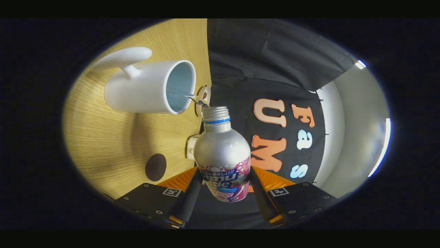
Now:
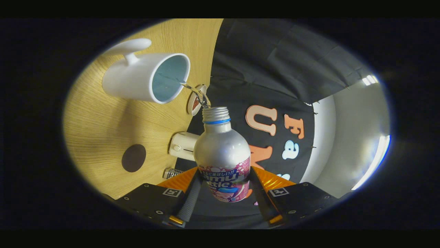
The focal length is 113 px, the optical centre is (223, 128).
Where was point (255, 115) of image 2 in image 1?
[263, 109]
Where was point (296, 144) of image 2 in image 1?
[309, 133]
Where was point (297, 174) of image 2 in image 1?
[314, 164]
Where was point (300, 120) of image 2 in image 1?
[308, 109]
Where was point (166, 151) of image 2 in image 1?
[184, 156]
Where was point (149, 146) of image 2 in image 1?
[168, 154]
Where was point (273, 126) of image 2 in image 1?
[282, 117]
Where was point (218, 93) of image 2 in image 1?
[221, 91]
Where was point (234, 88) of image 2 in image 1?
[237, 85]
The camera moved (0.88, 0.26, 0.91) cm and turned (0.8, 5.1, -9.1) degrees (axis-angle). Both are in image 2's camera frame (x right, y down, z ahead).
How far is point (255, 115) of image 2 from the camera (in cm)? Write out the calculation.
Same point in image 1: (263, 109)
Lens distortion: small
Without the rotation = (263, 109) rotated by (-0.8, -5.1, 9.1) degrees = (254, 117)
Disparity in y = 117 − 115 = 2 px, too small to triangulate
Depth ≈ 90.7 cm
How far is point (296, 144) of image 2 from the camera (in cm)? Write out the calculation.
Same point in image 1: (309, 133)
Lens distortion: too large to triangulate
Depth ≈ 90.1 cm
